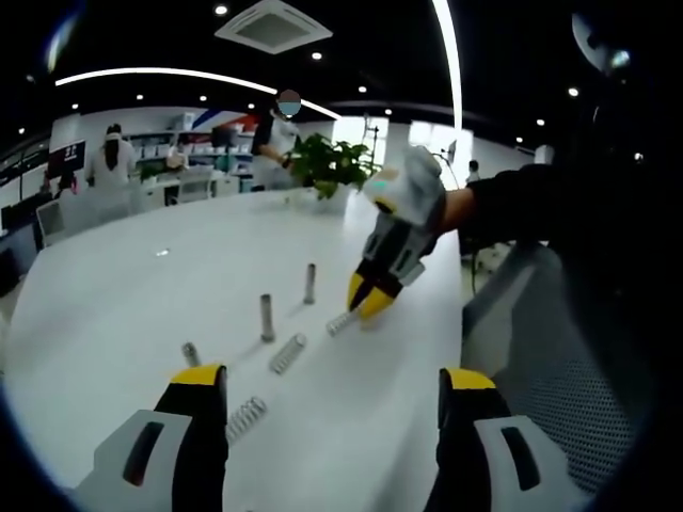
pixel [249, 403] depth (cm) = 16.0
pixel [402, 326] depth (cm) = 29.2
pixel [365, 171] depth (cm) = 88.2
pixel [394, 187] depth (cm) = 20.2
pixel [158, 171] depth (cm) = 272.3
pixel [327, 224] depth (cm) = 75.1
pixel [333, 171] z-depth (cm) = 83.0
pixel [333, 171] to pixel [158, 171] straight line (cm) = 381.6
